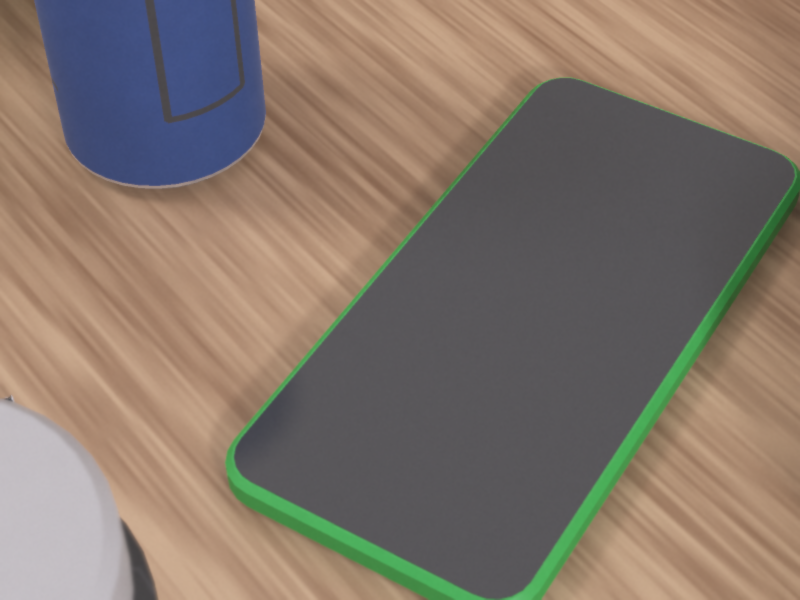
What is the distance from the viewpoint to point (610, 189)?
16.34 inches

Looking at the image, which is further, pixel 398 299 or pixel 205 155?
pixel 205 155

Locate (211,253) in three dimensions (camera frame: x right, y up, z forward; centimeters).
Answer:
(-4.6, 1.1, 41.4)

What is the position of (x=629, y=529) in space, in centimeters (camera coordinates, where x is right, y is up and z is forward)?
(4.9, -4.9, 35.6)

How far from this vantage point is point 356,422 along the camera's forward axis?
367 mm

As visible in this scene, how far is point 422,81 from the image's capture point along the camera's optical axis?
0.457 metres

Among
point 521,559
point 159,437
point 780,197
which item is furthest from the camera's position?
point 780,197

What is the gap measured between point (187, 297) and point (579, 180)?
0.101 metres

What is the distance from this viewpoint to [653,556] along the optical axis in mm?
352

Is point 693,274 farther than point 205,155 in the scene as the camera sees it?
No

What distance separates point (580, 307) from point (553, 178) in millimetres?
44

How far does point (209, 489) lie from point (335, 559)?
33 millimetres

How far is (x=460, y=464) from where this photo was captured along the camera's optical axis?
35.9 cm

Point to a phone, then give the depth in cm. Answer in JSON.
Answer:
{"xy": [516, 345], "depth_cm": 38.1}

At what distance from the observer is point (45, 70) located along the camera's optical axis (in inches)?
18.23

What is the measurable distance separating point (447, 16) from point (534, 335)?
12.9 cm

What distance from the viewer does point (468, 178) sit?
1.374ft

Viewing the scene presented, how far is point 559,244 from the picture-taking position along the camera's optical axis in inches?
15.85
